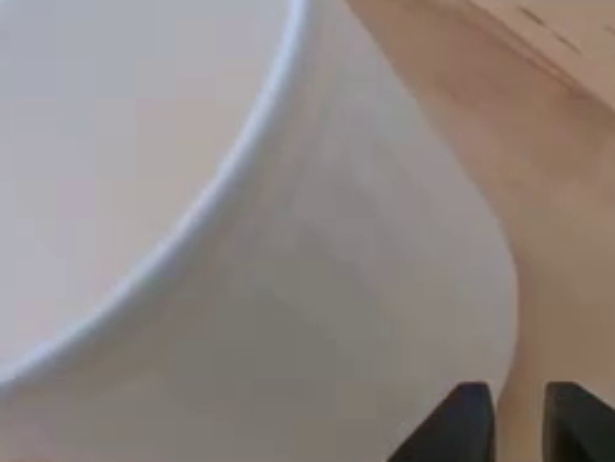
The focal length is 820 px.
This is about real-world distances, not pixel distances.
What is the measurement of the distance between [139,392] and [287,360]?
19 mm

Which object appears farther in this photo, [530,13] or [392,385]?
[530,13]

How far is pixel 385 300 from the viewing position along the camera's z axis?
0.384 feet

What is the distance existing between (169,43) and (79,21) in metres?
0.01

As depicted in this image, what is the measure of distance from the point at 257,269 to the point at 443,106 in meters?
0.13

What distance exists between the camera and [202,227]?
0.293ft

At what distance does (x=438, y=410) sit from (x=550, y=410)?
1.4cm

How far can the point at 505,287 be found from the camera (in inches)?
6.20

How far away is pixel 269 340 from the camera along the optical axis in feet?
0.34

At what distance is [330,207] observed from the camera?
103mm

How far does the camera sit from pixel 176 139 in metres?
0.16

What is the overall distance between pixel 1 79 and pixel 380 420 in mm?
85

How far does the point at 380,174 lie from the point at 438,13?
133 millimetres

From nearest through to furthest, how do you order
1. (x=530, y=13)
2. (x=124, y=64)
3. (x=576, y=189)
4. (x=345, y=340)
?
(x=345, y=340)
(x=124, y=64)
(x=576, y=189)
(x=530, y=13)

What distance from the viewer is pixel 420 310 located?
4.93 inches

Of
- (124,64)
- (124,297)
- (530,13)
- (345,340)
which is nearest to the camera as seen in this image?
(124,297)

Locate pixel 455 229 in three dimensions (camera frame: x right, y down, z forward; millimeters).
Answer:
(25, 0, 136)

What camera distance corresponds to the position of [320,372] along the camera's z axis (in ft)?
0.37

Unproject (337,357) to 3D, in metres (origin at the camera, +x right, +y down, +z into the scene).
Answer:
(0.004, 0.018, 0.113)

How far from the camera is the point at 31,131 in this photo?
15.1 centimetres

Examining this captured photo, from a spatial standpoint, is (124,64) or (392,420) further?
(124,64)

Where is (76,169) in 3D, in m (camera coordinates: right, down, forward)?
(-0.040, -0.011, 0.156)

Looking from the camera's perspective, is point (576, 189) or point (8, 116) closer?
point (8, 116)
